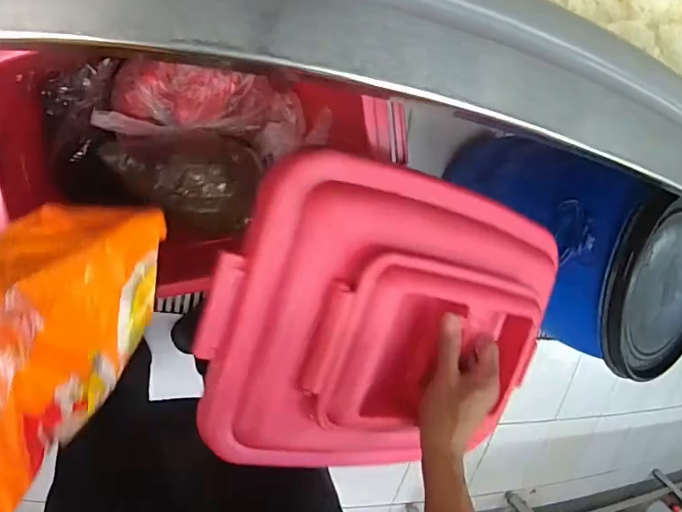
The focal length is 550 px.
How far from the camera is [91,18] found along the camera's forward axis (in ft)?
0.785

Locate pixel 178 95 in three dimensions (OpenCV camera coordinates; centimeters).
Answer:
(-20.0, -20.9, 66.7)

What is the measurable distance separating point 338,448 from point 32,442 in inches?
13.02

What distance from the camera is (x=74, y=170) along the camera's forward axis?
73.8 cm

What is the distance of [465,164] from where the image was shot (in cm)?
126.1

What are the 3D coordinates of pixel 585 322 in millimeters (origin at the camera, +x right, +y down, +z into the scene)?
(437, 102, 889)

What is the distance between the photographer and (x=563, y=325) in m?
0.936

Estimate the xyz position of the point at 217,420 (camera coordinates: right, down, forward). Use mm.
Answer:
(-111, 155, 495)

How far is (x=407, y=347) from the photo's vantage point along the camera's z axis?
0.532m

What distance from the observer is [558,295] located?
0.931 metres

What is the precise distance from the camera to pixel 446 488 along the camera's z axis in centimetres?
48.1

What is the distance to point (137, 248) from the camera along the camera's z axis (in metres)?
0.373

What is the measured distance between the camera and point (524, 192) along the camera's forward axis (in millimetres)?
1048
